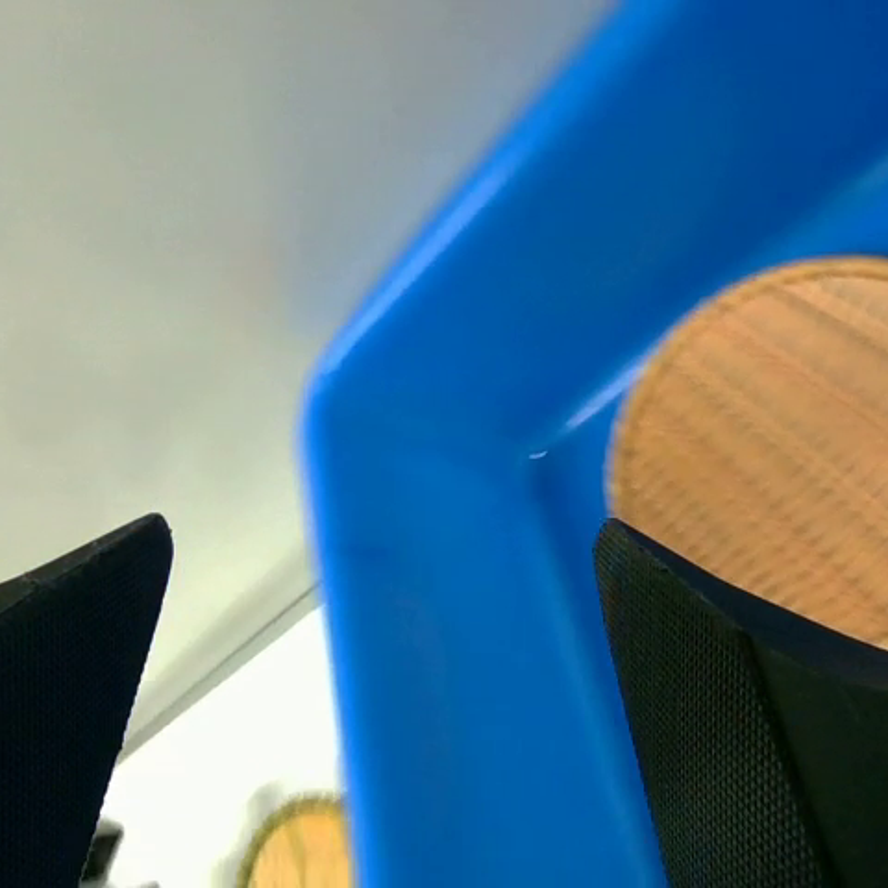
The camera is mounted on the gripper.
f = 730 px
1. What forward distance along the gripper's axis separates the fingertips from the tan plate near 809,444? Use a full sentence.
To be level with the tan plate near 809,444, the gripper must still advance 12 cm.
2. Is the gripper currently to the right of the tan plate near 809,444, so that it must move left? Reply YES or NO.
NO.
